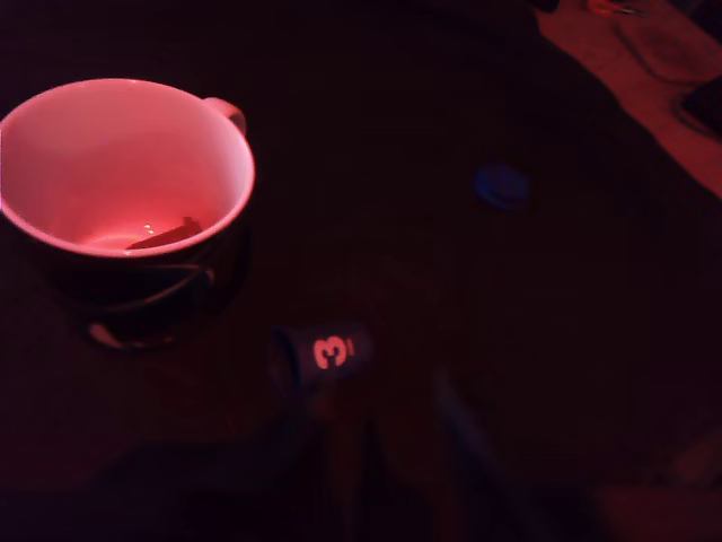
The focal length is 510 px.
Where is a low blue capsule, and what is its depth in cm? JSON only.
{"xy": [502, 188], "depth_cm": 32.7}
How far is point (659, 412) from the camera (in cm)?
25.8
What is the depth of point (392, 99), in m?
0.350
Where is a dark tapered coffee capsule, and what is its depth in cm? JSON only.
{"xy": [320, 353], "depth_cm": 20.7}
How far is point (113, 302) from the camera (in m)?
0.174
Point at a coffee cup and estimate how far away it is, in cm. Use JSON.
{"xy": [124, 171], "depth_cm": 21.1}
